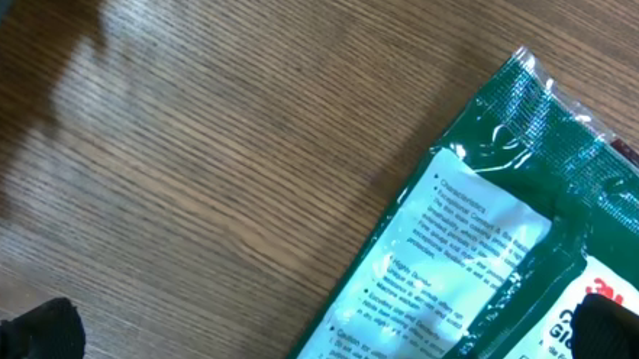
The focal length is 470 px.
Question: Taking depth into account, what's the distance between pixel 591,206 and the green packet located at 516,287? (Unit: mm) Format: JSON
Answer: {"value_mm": 43}

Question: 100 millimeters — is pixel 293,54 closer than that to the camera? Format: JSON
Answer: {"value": false}

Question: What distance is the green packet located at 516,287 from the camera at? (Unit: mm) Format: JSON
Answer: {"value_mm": 178}

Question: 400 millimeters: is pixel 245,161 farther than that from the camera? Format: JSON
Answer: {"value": false}

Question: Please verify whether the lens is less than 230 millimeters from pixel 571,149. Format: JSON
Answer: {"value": true}

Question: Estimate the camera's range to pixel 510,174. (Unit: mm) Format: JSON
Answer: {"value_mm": 176}

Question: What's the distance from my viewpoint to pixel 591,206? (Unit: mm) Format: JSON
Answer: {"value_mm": 178}

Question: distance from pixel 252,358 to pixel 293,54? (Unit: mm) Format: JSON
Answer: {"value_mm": 120}

